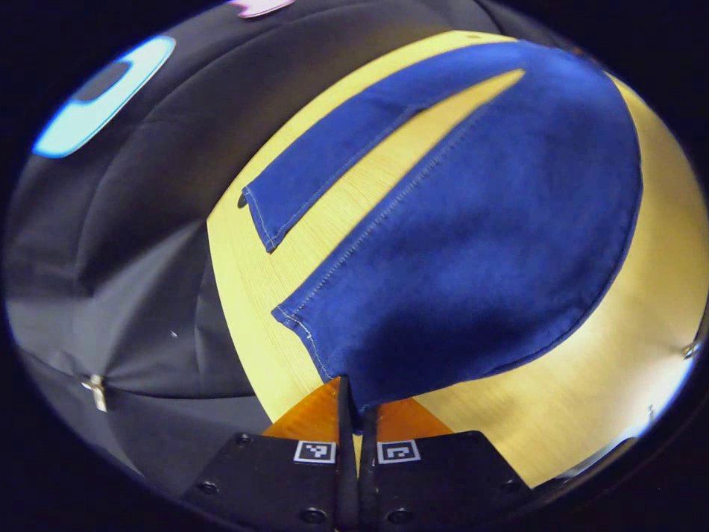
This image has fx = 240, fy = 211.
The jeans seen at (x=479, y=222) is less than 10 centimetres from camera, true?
no
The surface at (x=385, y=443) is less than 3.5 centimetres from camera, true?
no
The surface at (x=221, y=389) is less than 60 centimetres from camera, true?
yes
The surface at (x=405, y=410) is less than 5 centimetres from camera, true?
no
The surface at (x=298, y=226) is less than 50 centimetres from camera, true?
yes
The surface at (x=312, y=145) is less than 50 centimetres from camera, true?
yes
